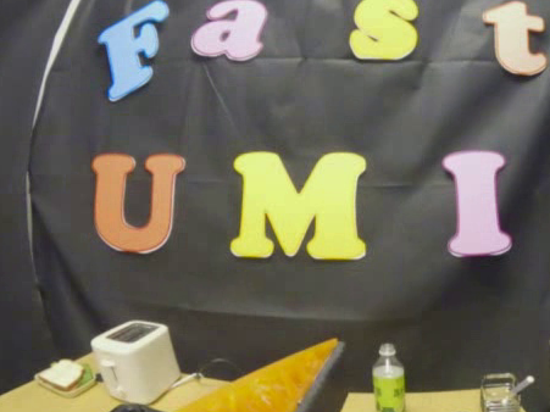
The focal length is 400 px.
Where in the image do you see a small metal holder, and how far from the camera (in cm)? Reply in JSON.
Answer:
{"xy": [499, 399], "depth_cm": 57.9}

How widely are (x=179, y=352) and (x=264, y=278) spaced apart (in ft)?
1.207

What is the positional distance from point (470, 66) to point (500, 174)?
0.382 metres

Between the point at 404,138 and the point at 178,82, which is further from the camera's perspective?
the point at 178,82

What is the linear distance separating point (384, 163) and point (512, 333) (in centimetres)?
63.6

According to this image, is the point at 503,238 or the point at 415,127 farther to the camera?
the point at 415,127

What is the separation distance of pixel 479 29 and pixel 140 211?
1176 millimetres

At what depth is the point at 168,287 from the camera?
1063mm

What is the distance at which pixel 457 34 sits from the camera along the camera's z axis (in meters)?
0.988

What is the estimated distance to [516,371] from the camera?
83.7cm

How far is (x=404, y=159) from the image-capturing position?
0.983m

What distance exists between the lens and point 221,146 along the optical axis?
108.8 centimetres

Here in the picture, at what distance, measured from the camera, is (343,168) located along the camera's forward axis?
3.400 ft

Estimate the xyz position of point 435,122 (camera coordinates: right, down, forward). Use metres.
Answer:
(0.422, -0.259, 0.963)

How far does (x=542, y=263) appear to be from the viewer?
845 millimetres

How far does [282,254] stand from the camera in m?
1.050

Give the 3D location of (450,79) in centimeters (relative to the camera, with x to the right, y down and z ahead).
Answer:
(47.1, -41.1, 96.7)
